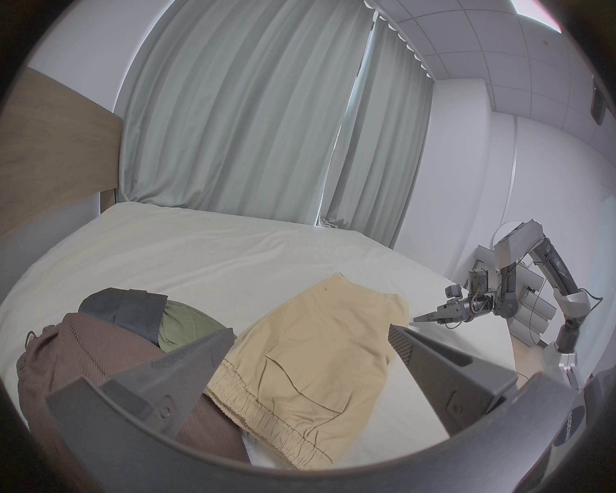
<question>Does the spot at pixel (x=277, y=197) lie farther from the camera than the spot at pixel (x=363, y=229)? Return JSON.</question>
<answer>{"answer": false}</answer>
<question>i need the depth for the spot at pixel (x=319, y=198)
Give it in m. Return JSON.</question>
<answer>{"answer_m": 1.35}</answer>
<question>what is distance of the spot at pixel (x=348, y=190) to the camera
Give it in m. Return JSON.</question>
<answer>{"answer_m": 1.44}</answer>
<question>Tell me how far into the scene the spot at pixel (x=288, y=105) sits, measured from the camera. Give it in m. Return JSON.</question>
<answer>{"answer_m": 0.89}</answer>
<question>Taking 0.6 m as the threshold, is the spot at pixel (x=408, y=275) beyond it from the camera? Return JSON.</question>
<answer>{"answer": true}</answer>
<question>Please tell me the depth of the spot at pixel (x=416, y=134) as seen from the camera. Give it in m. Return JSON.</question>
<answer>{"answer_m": 1.57}</answer>
